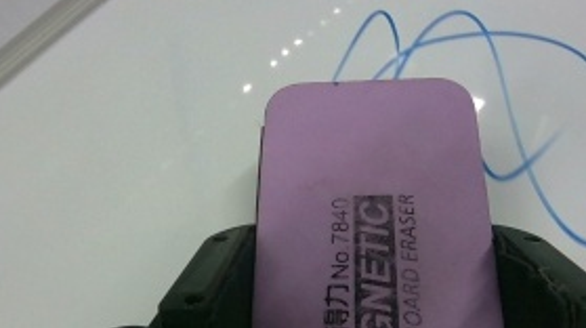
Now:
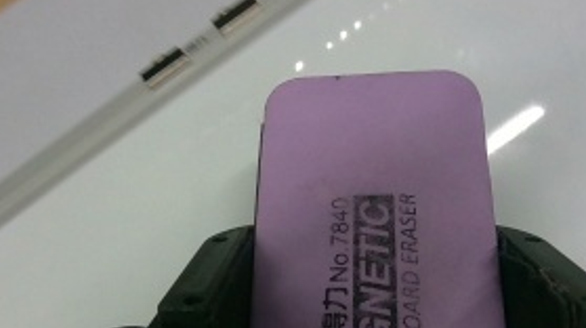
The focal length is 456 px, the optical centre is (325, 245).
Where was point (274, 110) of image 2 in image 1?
moved
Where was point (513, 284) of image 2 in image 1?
on the gripper
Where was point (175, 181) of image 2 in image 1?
[149, 35]
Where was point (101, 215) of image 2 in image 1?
[84, 72]
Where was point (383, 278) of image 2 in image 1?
moved
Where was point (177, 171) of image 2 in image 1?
[150, 27]
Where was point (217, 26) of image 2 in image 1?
out of view
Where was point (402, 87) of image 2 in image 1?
moved
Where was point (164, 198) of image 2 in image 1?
[141, 49]
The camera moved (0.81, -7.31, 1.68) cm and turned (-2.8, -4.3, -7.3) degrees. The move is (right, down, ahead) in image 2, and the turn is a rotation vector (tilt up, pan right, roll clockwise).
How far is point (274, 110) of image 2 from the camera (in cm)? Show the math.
Match in image 1: it moved, so can't triangulate
Estimated depth ~ 9.4 cm
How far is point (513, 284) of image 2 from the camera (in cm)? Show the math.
Match in image 1: it moves with the camera, so can't triangulate
Estimated depth ~ 7.8 cm
